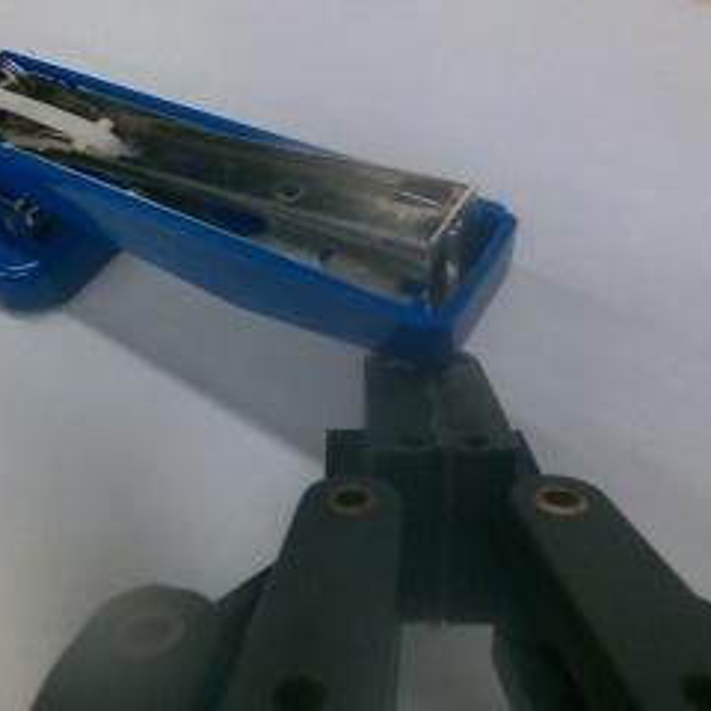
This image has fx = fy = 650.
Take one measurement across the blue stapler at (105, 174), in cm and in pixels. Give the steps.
True size ≈ 4.3 cm
Edges: (69, 294), (131, 93)
Size in pixels = sqrt((131 - 69)^2 + (294 - 93)^2) = 210 px
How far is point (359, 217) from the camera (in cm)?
9.5
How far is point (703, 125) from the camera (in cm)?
16.8
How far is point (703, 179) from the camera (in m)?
0.157
